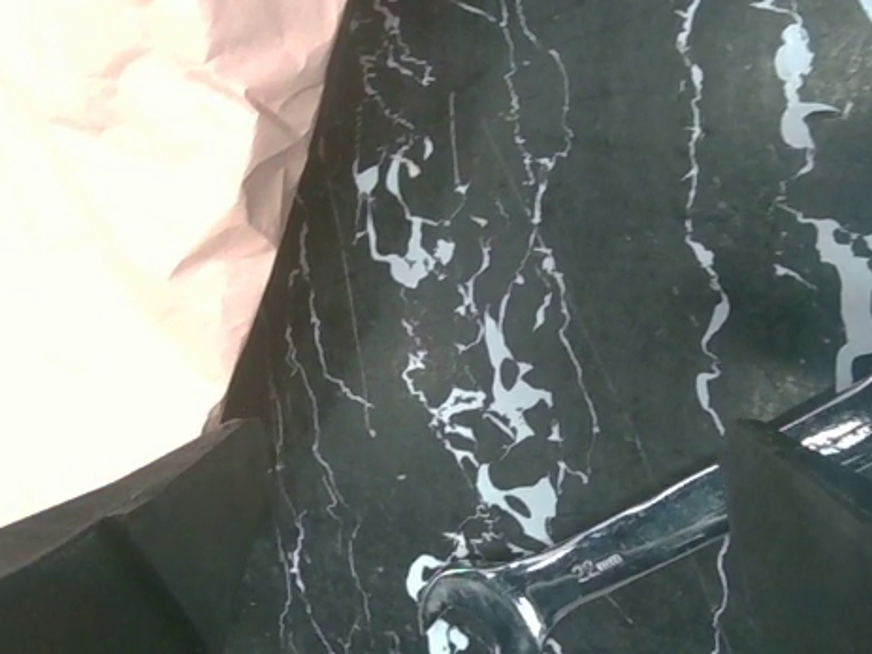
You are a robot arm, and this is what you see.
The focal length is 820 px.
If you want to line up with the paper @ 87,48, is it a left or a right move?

left

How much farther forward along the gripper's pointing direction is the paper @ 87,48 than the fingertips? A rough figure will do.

roughly 0.11 metres

